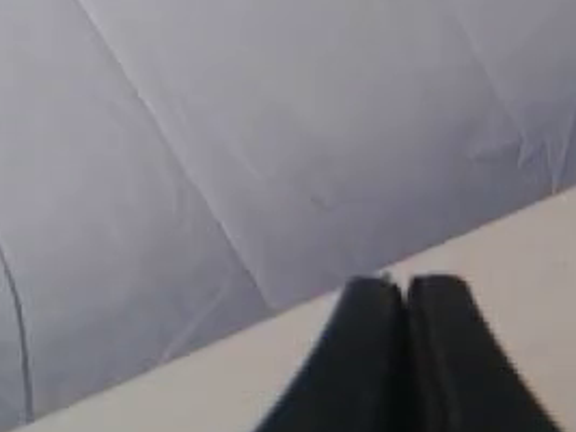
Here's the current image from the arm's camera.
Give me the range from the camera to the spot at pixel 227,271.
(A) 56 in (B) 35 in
(B) 35 in
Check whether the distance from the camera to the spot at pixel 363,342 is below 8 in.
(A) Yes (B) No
(A) Yes
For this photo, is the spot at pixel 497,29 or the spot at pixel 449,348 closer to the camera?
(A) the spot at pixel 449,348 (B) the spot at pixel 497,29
(A) the spot at pixel 449,348
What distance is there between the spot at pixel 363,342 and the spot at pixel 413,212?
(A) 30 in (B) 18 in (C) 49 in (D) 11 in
(A) 30 in
